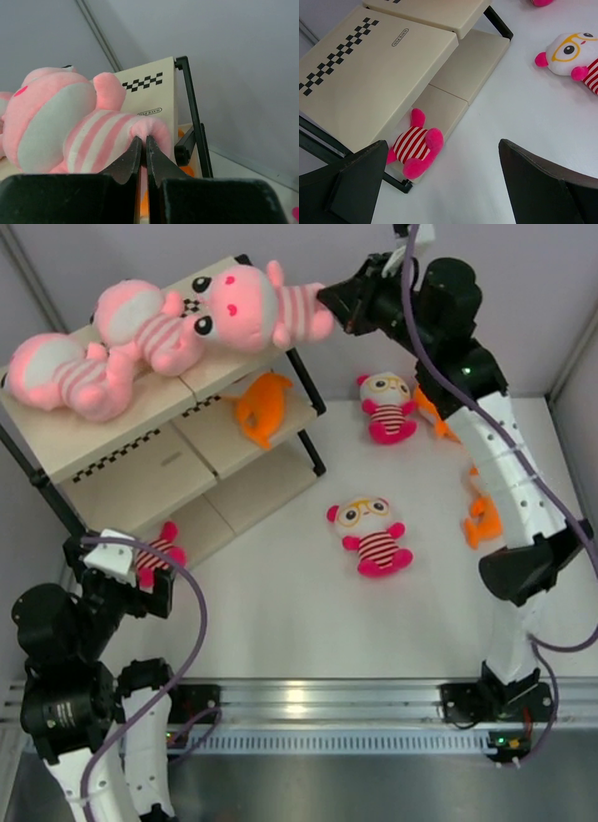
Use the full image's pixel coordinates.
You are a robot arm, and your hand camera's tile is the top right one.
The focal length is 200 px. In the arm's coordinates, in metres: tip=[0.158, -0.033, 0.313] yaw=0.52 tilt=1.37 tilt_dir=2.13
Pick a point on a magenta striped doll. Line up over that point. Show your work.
Magenta striped doll: at (416, 144)
Going straight down, the gripper lands at: (472, 196)
Offset right in the image: about -0.096 m
Offset up in the image: about 0.086 m
Image right, in the arm's axes = (cos(yaw), sin(yaw)) = (cos(0.52), sin(0.52)) = (0.868, 0.497)
Image up, in the arm's axes = (-sin(yaw), cos(yaw)) = (-0.497, 0.868)
Move = offset right * image right + offset up * image up = -0.096 * (0.868, 0.497) + 0.086 * (-0.497, 0.868) = (-0.126, 0.027) m
Goal = tip + move = (0.158, -0.033) + (-0.126, 0.027) = (0.032, -0.006) m
Distance to move = sqrt((-0.126)^2 + 0.027^2) = 0.129 m
Lined up to begin with (within 0.02 m)? 0.129 >= 0.02, so no
